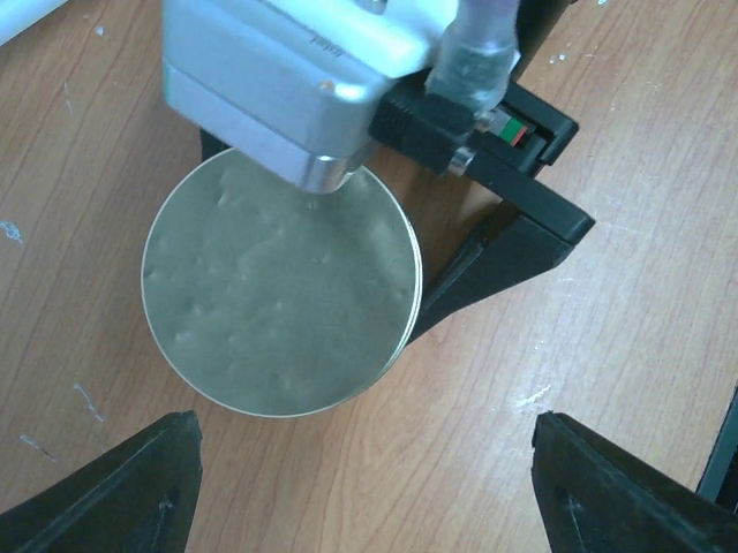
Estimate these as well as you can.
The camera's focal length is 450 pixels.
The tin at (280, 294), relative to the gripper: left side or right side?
Left.

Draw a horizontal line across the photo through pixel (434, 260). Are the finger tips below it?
Yes.

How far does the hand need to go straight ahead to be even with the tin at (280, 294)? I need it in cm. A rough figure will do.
4 cm.

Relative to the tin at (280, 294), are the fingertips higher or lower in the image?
Lower.

